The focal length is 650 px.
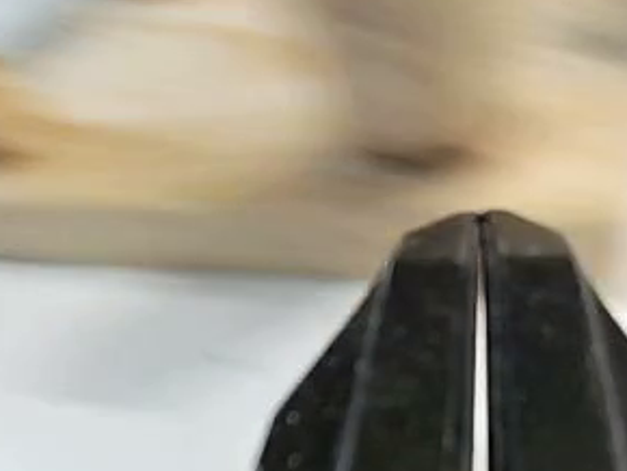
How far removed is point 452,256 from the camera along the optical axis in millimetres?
75

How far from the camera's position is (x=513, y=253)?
0.07m

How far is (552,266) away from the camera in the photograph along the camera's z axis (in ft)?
0.23

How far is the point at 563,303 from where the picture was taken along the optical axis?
66 millimetres

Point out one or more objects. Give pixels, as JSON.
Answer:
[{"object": "stool", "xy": [414, 46]}]
